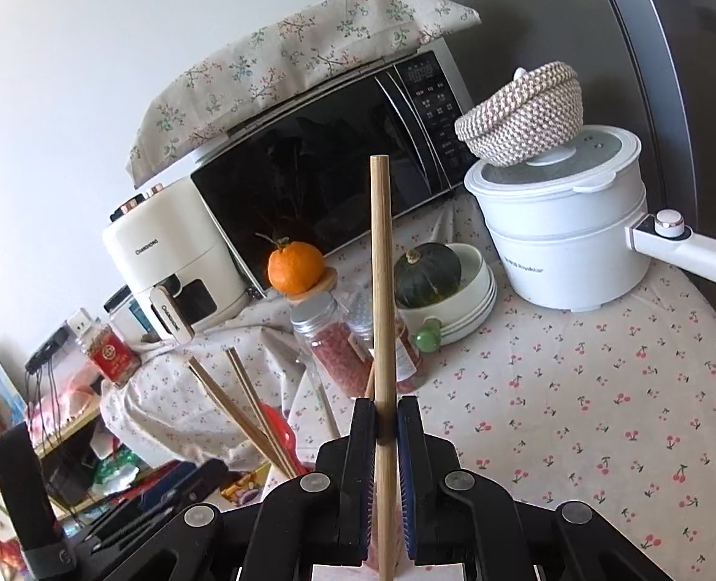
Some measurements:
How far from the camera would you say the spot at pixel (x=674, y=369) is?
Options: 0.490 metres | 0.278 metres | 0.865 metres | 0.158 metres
0.278 metres
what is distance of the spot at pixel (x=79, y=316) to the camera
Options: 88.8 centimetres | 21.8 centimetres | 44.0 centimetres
88.8 centimetres
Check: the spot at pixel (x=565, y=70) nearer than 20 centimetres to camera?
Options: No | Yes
No
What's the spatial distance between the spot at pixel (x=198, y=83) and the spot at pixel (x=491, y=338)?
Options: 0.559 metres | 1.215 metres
0.559 metres
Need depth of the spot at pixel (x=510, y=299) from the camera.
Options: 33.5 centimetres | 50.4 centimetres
50.4 centimetres
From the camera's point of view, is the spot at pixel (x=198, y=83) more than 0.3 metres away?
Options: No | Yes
Yes
